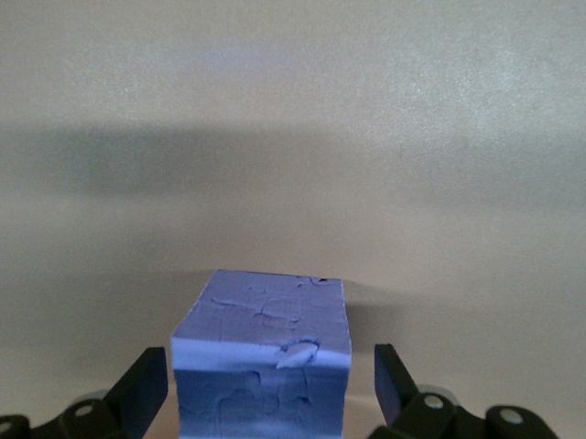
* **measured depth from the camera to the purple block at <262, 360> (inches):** 5
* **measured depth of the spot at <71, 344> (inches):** 7
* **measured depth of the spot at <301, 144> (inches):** 6
